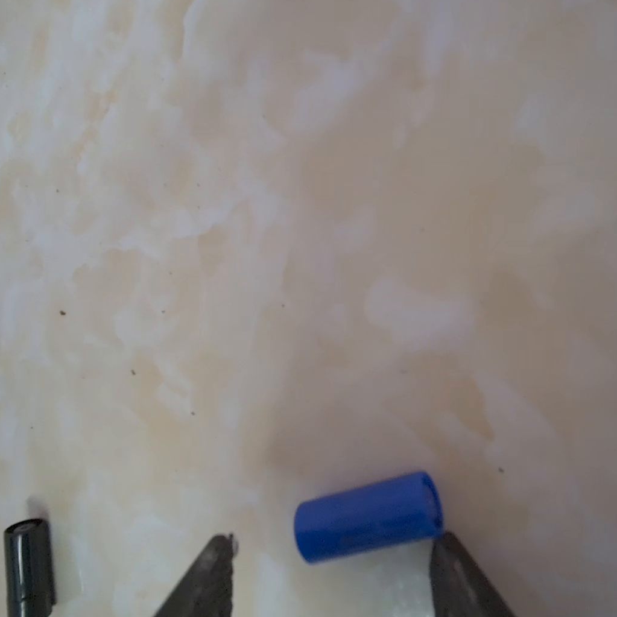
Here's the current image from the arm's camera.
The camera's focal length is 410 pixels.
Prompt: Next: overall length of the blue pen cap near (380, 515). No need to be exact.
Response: About 4 centimetres.

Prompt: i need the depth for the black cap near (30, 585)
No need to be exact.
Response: About 15 centimetres.

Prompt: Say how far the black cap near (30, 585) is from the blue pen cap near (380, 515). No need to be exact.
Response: About 14 centimetres.

